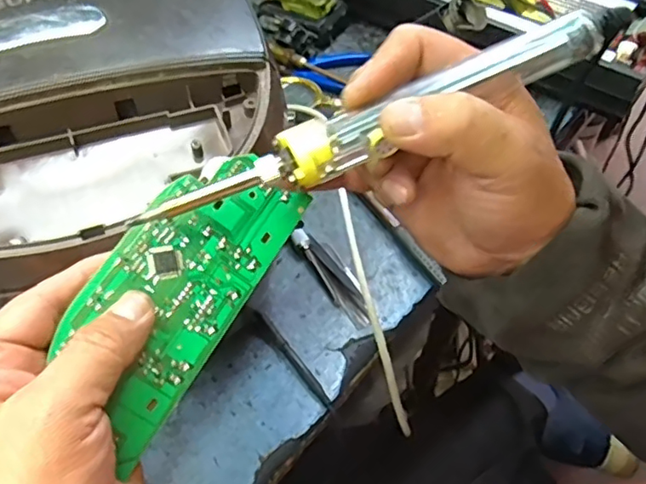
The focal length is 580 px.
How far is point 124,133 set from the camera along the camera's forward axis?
0.32m

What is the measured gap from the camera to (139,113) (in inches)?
12.36

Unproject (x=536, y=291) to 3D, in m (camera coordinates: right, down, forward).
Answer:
(0.099, 0.023, 0.270)

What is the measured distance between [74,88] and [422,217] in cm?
19.1

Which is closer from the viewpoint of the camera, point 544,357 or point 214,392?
point 544,357

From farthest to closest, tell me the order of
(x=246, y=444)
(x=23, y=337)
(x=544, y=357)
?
(x=246, y=444), (x=544, y=357), (x=23, y=337)

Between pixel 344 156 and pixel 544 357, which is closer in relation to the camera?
pixel 344 156

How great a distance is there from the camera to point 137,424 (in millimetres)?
256

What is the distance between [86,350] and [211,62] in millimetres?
172

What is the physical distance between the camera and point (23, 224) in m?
0.29

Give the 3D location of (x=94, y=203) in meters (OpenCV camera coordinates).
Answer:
(-0.118, -0.020, 0.300)

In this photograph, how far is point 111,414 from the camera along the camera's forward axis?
25.4 centimetres

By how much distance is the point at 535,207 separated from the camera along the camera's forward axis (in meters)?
0.25

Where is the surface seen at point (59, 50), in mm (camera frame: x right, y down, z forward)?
(-138, -100, 302)

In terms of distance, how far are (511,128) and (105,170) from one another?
206mm

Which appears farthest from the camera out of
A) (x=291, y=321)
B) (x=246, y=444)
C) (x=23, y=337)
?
(x=291, y=321)

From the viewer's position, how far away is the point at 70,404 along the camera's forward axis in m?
0.21

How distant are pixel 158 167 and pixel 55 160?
53 millimetres

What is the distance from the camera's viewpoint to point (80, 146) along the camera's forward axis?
309 mm

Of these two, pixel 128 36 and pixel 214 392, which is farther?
pixel 214 392

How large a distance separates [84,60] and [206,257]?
0.12m

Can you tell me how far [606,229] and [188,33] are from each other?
0.24 meters

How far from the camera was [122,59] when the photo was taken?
30.5cm
